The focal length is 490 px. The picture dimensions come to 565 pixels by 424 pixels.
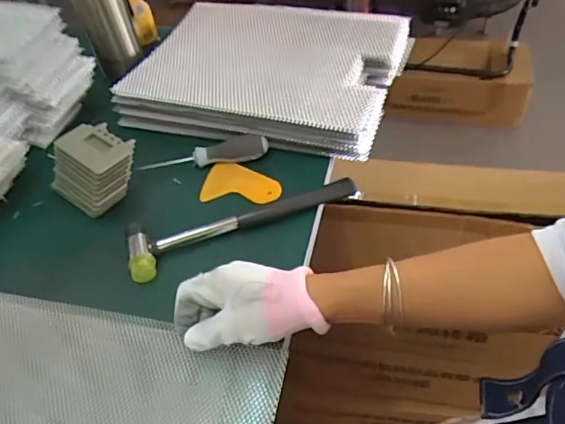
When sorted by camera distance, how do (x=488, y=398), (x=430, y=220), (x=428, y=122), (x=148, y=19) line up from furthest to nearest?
(x=428, y=122) > (x=148, y=19) > (x=430, y=220) > (x=488, y=398)

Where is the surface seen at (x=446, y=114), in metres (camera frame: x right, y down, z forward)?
(0.584, -0.347, 1.744)

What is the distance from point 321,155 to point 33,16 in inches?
14.76

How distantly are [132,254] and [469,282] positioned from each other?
312mm

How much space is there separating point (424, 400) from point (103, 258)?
65.5 centimetres

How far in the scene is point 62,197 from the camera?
22.44 inches

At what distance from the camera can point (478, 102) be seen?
5.425 feet

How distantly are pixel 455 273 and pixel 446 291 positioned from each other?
16mm

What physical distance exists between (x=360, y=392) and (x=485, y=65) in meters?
1.32

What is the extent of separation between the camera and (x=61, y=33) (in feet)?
1.98

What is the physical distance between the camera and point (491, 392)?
13.98 inches

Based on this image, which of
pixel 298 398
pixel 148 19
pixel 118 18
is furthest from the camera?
pixel 298 398

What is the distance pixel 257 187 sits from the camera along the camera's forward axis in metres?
0.55

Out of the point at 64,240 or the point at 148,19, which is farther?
the point at 148,19

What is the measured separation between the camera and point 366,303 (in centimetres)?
37.7

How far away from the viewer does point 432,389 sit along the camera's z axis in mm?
858

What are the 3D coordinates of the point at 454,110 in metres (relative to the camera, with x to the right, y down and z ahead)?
(0.597, -0.353, 1.707)

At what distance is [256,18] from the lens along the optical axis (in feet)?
2.58

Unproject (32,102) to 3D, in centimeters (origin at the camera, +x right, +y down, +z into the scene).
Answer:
(-30.3, -13.3, 59.6)

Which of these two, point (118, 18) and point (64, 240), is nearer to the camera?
point (64, 240)

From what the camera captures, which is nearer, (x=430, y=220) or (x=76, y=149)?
(x=76, y=149)

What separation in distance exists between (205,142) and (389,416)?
25.71 inches

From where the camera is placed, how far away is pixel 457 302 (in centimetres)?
37.2
